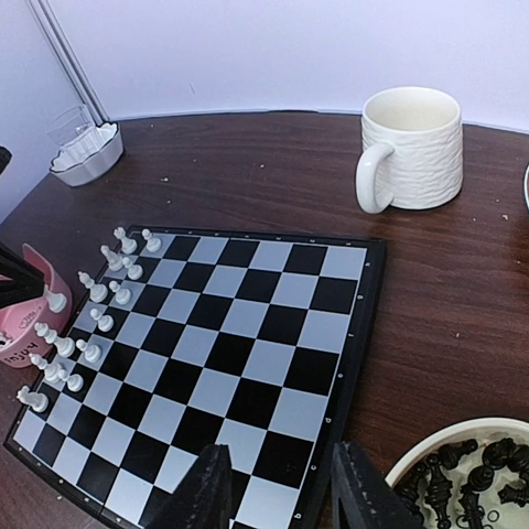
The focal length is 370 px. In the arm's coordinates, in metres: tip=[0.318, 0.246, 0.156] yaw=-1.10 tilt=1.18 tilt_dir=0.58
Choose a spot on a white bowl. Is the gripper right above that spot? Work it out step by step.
White bowl: pixel (486, 430)
Where the gripper would land: (342, 505)
Gap right in the picture ≈ 0.090 m
Gap up in the picture ≈ 0.025 m
Picture right, in the arm's axes = (cos(yaw), sin(yaw)) = (cos(-1.10), sin(-1.10)) = (0.454, -0.891)
Picture up, in the arm's axes = (-sin(yaw), cos(yaw)) = (0.891, 0.454)
Move = gap right × picture right + gap up × picture up = 0.090 × (0.454, -0.891) + 0.025 × (0.891, 0.454) = (0.063, -0.069) m
Goal = tip + move = (0.318, 0.246) + (0.063, -0.069) = (0.381, 0.177) m
Length of the move = √(0.063² + (-0.069)²) = 0.093 m
Lined up (within 0.02 m)? 0.093 ≥ 0.02, so no
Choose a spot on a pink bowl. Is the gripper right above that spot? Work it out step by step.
Pink bowl: pixel (13, 320)
Where the gripper would land: (342, 505)
Gap right in the picture ≈ -0.363 m
Gap up in the picture ≈ 0.182 m
Picture right, in the arm's axes = (cos(yaw), sin(yaw)) = (cos(-1.10), sin(-1.10)) = (0.454, -0.891)
Picture up, in the arm's axes = (-sin(yaw), cos(yaw)) = (0.891, 0.454)
Move = gap right × picture right + gap up × picture up = -0.363 × (0.454, -0.891) + 0.182 × (0.891, 0.454) = (-0.003, 0.406) m
Goal = tip + move = (0.318, 0.246) + (-0.003, 0.406) = (0.315, 0.652) m
Length of the move = √((-0.003)² + 0.406²) = 0.406 m
Lined up (within 0.02 m)? 0.406 ≥ 0.02, so no
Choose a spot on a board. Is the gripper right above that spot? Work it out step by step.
Board: pixel (234, 347)
Where the gripper would land: (342, 505)
Gap right in the picture ≈ -0.067 m
Gap up in the picture ≈ 0.116 m
Picture right, in the arm's axes = (cos(yaw), sin(yaw)) = (cos(-1.10), sin(-1.10)) = (0.454, -0.891)
Picture up, in the arm's axes = (-sin(yaw), cos(yaw)) = (0.891, 0.454)
Move = gap right × picture right + gap up × picture up = -0.067 × (0.454, -0.891) + 0.116 × (0.891, 0.454) = (0.073, 0.112) m
Goal = tip + move = (0.318, 0.246) + (0.073, 0.112) = (0.391, 0.358) m
Length of the move = √(0.073² + 0.112²) = 0.134 m
Lined up (within 0.02 m)? 0.134 ≥ 0.02, so no
